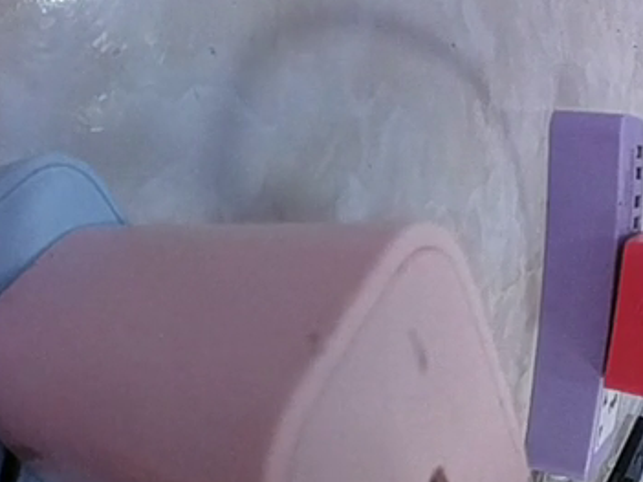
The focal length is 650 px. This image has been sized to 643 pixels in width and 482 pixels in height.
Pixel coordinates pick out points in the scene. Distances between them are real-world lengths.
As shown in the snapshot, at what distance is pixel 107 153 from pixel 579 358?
0.699 feet

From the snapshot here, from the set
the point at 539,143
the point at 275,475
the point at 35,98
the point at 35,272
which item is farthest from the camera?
the point at 539,143

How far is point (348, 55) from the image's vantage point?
0.476 ft

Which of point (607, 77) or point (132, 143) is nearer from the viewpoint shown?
point (132, 143)

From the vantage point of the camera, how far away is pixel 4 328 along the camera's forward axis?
0.196 ft

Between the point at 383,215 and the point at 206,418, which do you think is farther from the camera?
the point at 383,215

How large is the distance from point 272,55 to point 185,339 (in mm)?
90

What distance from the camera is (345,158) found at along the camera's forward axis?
14.8 cm

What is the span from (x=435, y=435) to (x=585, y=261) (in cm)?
21.8

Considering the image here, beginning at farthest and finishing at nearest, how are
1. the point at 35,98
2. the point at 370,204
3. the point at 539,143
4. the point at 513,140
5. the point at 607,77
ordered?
the point at 607,77 → the point at 539,143 → the point at 513,140 → the point at 370,204 → the point at 35,98

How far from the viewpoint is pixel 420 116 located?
0.171 meters

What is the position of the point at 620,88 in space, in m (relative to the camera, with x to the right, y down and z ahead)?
(0.171, -0.087, 0.338)

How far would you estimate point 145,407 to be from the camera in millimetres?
44

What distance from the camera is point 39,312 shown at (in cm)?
5.9

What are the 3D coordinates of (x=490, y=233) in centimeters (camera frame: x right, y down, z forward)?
(5.6, -0.3, 21.2)

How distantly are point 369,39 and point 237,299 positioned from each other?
4.59 inches

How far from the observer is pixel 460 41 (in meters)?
0.185

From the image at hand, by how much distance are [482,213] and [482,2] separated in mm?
68

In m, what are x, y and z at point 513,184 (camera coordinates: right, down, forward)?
(0.069, -0.020, 0.224)

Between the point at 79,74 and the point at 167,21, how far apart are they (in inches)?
0.79

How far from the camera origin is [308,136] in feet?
0.451

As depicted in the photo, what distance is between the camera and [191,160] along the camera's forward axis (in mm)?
114

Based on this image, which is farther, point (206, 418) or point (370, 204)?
point (370, 204)
